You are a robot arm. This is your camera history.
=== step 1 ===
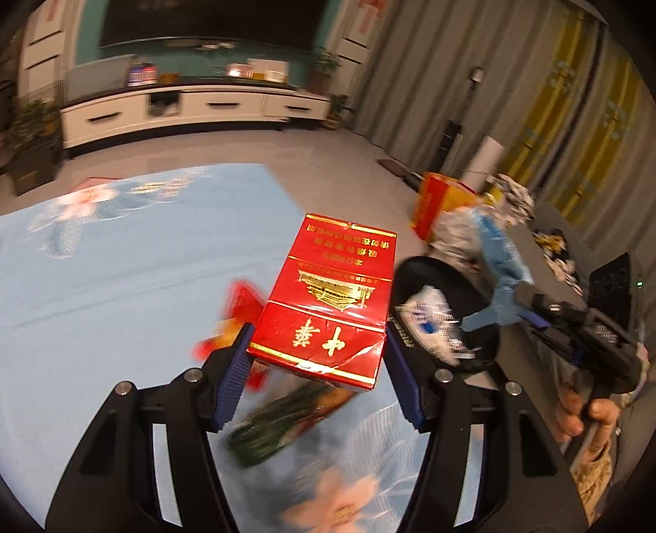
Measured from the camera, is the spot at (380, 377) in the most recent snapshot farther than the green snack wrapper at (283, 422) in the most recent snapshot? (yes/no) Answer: Yes.
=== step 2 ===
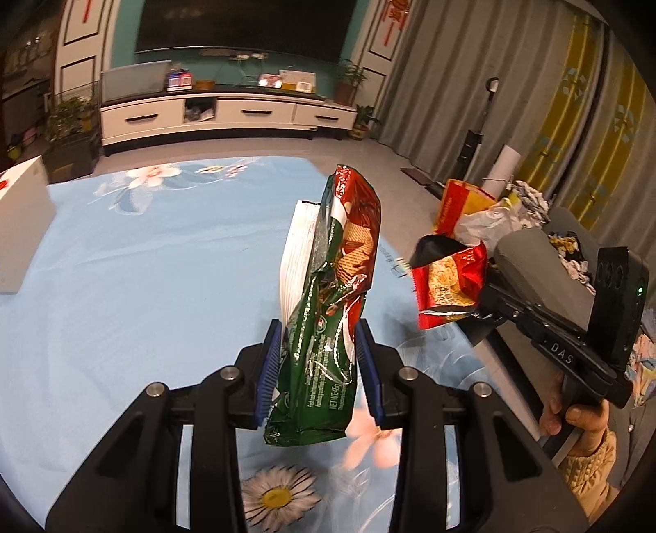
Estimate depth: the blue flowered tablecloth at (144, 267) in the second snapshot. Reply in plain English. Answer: Its depth is about 24.2 centimeters.
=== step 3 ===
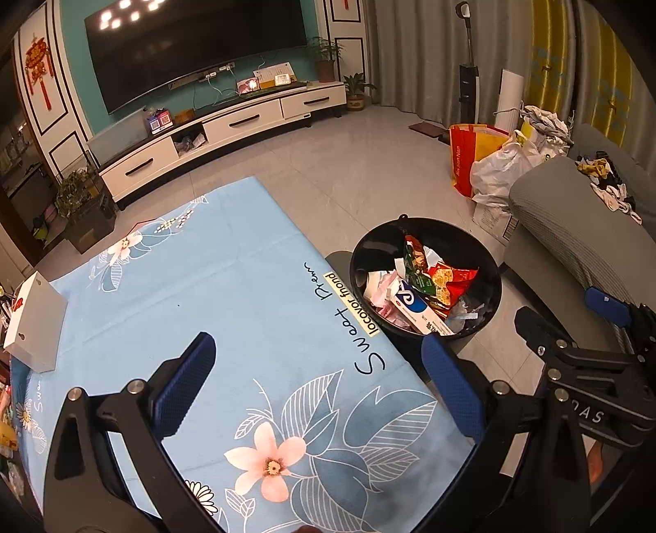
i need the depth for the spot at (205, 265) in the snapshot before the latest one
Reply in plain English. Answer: About 27.2 centimeters from the camera.
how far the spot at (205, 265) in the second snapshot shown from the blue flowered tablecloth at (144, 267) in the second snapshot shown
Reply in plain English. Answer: ~7.8 centimeters
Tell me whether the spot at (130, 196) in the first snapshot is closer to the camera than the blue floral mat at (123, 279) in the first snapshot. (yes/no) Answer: No.
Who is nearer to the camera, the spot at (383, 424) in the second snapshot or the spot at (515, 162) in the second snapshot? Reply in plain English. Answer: The spot at (383, 424) in the second snapshot is nearer the lens.
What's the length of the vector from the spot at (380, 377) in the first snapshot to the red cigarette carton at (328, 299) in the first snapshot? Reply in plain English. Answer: The distance is about 17.7 centimeters.
